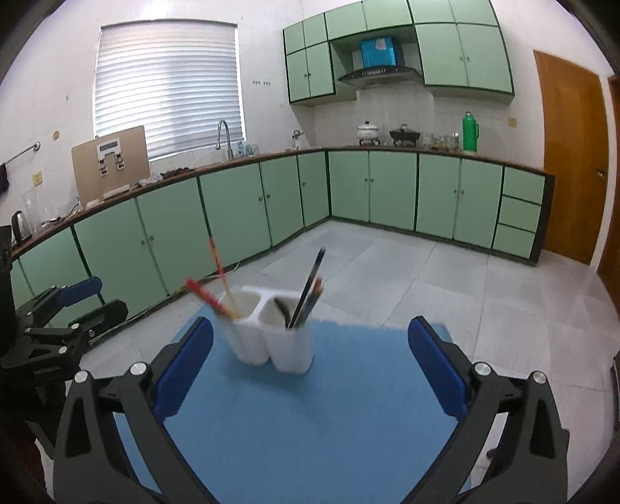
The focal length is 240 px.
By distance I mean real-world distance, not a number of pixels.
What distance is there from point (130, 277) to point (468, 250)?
249.1 centimetres

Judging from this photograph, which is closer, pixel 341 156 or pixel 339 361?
pixel 339 361

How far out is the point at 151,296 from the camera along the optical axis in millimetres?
1269

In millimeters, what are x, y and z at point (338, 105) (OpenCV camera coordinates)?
(332, -1780, 2453)

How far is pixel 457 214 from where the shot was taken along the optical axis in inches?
65.70

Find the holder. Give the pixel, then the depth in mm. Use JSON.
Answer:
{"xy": [273, 335], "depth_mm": 314}

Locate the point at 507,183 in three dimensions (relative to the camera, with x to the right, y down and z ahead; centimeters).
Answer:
(147.4, -52.4, 127.4)

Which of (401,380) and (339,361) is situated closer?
(401,380)

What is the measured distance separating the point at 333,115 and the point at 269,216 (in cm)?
166.7

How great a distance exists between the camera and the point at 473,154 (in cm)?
139.1

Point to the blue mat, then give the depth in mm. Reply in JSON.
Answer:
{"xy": [310, 419], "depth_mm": 288}

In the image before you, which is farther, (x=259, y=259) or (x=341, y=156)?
(x=341, y=156)

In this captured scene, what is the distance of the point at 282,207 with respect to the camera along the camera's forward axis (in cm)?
196.2

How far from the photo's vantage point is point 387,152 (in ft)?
6.11

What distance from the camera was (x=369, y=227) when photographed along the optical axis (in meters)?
2.31

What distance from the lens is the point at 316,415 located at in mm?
294

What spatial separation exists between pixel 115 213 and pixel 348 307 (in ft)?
4.72

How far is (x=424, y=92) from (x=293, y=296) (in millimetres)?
2487

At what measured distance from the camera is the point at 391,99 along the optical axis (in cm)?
203.6
